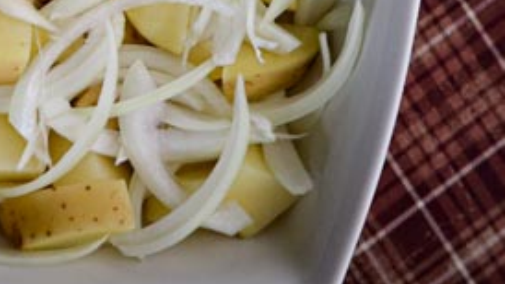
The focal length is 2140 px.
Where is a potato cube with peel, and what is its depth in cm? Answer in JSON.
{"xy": [67, 214], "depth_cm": 69.1}
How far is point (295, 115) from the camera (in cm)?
70.1
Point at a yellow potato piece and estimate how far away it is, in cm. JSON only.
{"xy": [240, 192], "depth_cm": 70.2}
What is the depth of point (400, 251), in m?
0.774
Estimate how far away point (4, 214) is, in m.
0.705
